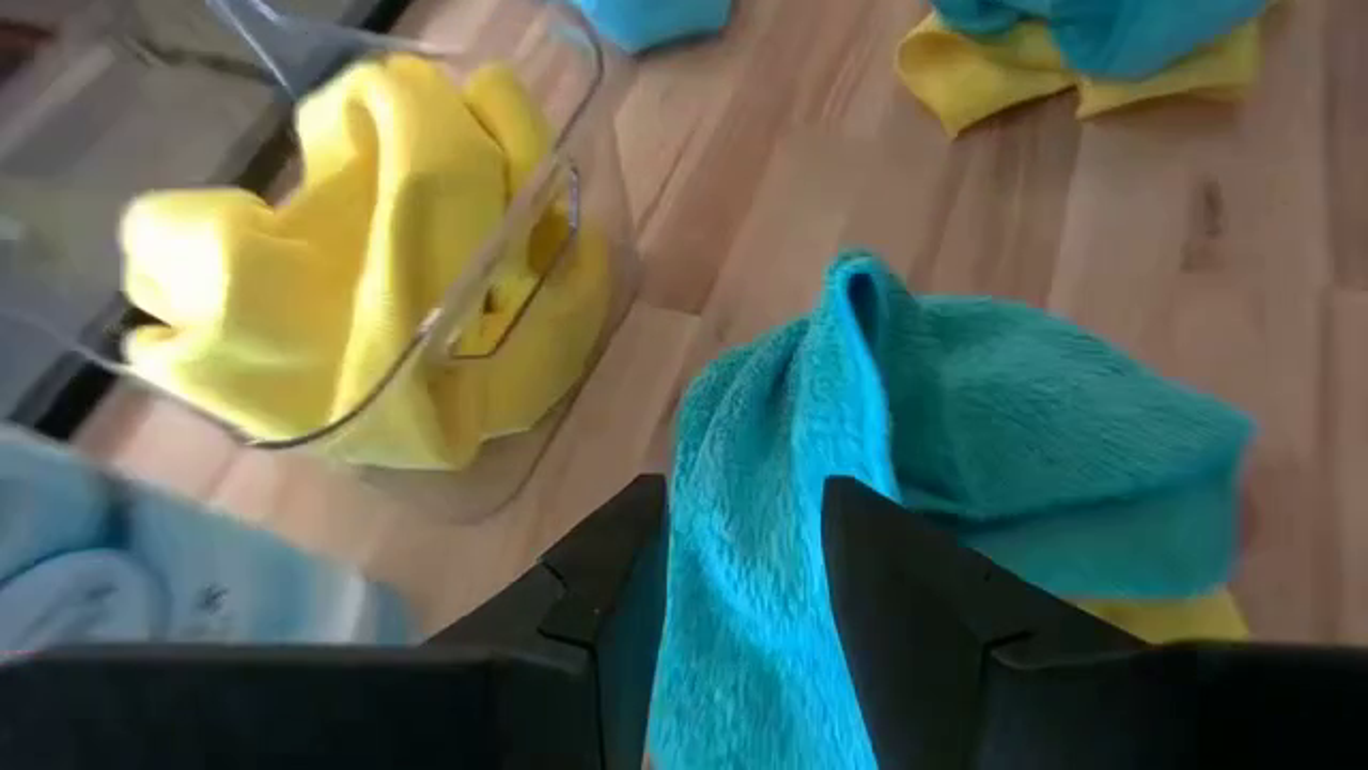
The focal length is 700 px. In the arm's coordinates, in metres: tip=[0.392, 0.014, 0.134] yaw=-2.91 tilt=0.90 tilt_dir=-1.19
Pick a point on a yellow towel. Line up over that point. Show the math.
Yellow towel: at (971, 75)
Spot straight below the gripper: (787, 624)
Offset right in the picture ≈ 0.101 m
Offset up in the picture ≈ 0.255 m
Picture right, in the arm's axes = (cos(yaw), sin(yaw)) = (cos(-2.91), sin(-2.91)) = (-0.973, -0.230)
Picture up, in the arm's axes = (-sin(yaw), cos(yaw)) = (0.230, -0.973)
Move = offset right · picture right + offset up · picture up = 0.101 · (-0.973, -0.230) + 0.255 · (0.230, -0.973) = (-0.040, -0.271) m
Goal = tip + move = (0.392, 0.014) + (-0.040, -0.271) = (0.352, -0.257) m
Length of the move = √((-0.040)² + (-0.271)²) = 0.274 m
Lined up to begin with (within 0.02 m)? 0.274 ≥ 0.02, so no
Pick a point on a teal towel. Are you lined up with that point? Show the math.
Teal towel: at (956, 398)
Spot straight below the gripper: (787, 624)
Offset right in the picture ≈ 0.051 m
Offset up in the picture ≈ 0.058 m
Picture right, in the arm's axes = (cos(yaw), sin(yaw)) = (cos(-2.91), sin(-2.91)) = (-0.973, -0.230)
Picture up, in the arm's axes = (-sin(yaw), cos(yaw)) = (0.230, -0.973)
Move = offset right · picture right + offset up · picture up = 0.051 · (-0.973, -0.230) + 0.058 · (0.230, -0.973) = (-0.036, -0.068) m
Goal = tip + move = (0.392, 0.014) + (-0.036, -0.068) = (0.356, -0.054) m
Length of the move = √((-0.036)² + (-0.068)²) = 0.077 m
Lined up (within 0.02 m)? 0.077 ≥ 0.02, so no
